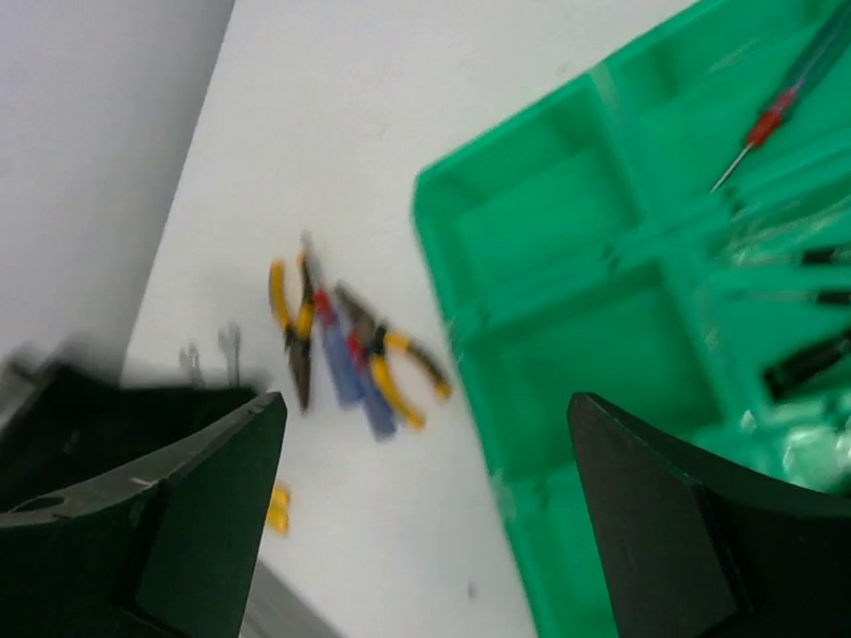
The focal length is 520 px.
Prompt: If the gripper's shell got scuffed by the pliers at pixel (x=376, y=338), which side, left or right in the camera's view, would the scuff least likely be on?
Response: Right

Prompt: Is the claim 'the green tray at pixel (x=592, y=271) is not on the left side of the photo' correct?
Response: Yes

